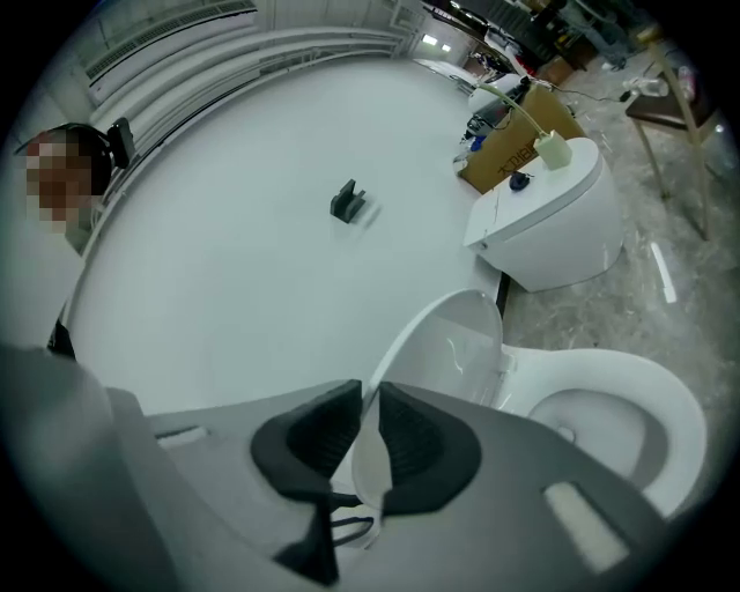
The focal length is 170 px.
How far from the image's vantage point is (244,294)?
612mm

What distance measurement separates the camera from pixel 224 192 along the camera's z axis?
0.645 metres

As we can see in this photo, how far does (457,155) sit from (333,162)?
93.0cm

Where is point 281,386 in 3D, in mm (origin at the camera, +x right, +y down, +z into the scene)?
(-344, 360, 585)

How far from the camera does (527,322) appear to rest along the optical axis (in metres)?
0.736

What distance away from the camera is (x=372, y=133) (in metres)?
0.942

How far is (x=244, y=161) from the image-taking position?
68.9 centimetres

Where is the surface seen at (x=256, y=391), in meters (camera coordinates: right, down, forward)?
(-0.446, 0.381, 0.556)

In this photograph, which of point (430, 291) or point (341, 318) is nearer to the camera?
point (341, 318)

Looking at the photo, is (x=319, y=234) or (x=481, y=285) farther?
(x=481, y=285)

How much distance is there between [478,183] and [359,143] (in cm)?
87.5

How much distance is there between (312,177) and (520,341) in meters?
1.362

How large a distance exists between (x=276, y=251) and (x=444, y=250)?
82.0 centimetres

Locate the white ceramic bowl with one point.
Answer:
[629,399]

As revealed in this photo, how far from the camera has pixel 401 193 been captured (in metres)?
0.885

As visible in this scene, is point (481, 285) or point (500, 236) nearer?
point (500, 236)

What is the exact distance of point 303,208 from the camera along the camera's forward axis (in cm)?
73.3

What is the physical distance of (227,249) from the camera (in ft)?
2.028
